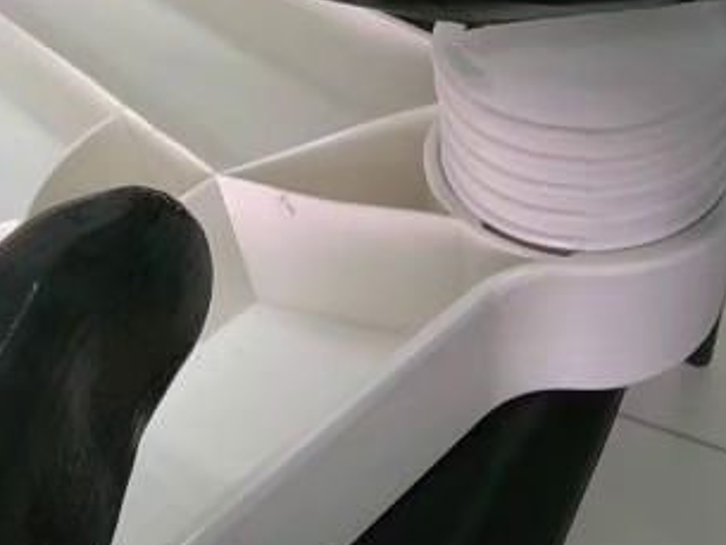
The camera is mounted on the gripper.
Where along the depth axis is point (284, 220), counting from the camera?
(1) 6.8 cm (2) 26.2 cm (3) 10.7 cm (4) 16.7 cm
(4)
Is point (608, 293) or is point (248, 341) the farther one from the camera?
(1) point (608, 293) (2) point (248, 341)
(2)
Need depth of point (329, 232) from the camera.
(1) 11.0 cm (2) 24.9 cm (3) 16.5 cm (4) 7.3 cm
(3)
